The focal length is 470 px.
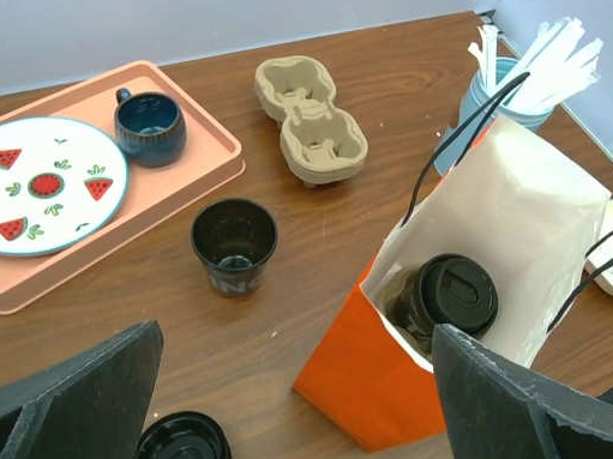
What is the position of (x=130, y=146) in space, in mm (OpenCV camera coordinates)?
(-216, -101, 586)

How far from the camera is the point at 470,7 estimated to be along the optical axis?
95.4 centimetres

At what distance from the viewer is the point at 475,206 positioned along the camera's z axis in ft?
1.479

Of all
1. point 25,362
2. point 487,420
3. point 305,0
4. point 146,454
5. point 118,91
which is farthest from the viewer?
point 305,0

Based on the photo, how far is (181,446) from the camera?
434 mm

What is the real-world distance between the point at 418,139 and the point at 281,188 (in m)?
0.242

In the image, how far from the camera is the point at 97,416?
0.104m

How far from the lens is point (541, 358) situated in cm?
56.0

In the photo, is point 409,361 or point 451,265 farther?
point 451,265

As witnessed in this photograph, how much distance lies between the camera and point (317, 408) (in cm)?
49.4

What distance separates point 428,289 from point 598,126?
635mm

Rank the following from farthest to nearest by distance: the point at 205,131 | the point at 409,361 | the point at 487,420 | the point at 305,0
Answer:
the point at 305,0
the point at 205,131
the point at 409,361
the point at 487,420

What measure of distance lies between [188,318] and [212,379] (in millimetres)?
77

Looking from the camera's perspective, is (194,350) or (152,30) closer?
(194,350)

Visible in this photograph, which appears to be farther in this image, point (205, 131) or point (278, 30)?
point (278, 30)

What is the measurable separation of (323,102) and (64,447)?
63.8 cm

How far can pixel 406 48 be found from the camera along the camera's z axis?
2.816 feet

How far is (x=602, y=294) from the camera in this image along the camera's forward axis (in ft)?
2.047

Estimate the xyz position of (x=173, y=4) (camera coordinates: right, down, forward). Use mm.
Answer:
(-190, -322, 690)

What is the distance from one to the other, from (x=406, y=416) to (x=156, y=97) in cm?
48.5

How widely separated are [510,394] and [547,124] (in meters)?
0.832

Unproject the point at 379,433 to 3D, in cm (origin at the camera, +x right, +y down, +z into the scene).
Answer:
(6.6, 18.4, 41.0)

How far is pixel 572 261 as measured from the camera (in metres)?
0.344
